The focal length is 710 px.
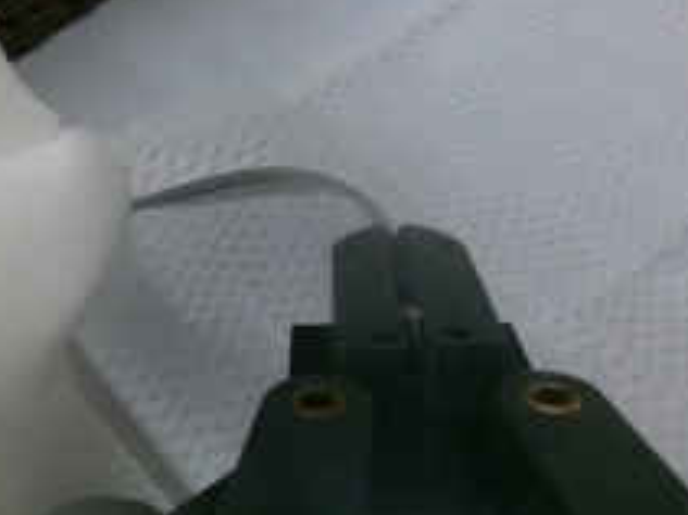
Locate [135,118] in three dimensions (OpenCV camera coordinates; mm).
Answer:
(-82, -54, 274)

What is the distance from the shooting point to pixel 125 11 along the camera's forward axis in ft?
0.998

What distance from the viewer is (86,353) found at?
0.217 meters

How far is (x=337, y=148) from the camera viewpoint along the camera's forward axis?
0.844 ft

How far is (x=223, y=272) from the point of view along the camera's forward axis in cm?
23.0

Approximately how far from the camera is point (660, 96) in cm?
26.3

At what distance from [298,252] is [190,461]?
0.074 meters

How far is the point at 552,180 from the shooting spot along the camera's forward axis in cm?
24.8

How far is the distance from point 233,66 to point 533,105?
4.68 inches

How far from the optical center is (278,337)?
21.9cm

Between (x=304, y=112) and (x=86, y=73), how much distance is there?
95 millimetres

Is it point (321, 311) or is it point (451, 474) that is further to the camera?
point (321, 311)

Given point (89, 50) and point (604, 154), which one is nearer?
point (604, 154)

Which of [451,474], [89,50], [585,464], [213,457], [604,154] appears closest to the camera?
[585,464]

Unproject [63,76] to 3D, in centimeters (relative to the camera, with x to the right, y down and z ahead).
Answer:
(-11.6, -7.5, 28.8)

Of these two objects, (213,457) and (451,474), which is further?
(213,457)

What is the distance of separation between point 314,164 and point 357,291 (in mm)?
160

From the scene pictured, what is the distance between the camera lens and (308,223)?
0.239 metres

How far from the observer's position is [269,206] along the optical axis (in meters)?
0.243

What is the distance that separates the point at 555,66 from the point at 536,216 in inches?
2.72

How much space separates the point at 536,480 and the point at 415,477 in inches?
0.91

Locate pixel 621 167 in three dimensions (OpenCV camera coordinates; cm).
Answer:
(9.7, -3.2, 24.9)

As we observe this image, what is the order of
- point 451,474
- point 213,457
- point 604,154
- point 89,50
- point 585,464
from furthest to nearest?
point 89,50, point 604,154, point 213,457, point 451,474, point 585,464
